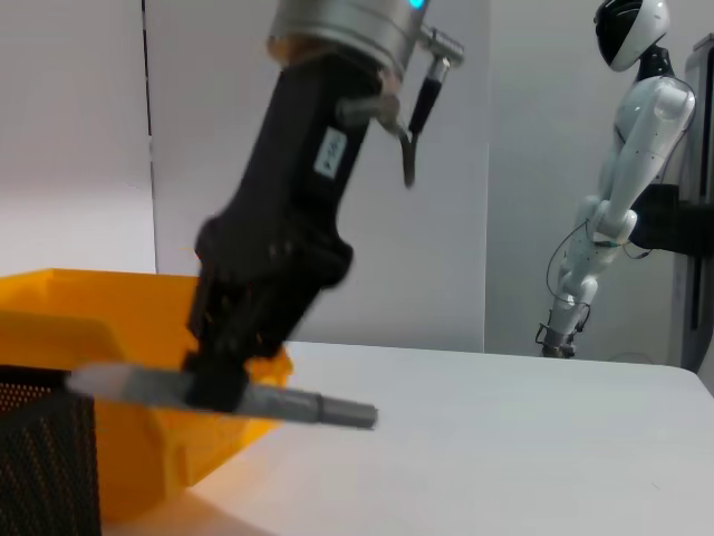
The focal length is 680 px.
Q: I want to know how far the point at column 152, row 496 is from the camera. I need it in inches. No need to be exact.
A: 14 in
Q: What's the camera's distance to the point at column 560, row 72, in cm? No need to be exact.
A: 229 cm
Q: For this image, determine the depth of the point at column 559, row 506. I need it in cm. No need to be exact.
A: 40 cm
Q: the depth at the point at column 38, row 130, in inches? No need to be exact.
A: 25 in
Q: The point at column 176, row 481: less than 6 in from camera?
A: No
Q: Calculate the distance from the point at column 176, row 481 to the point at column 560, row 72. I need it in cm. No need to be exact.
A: 223 cm
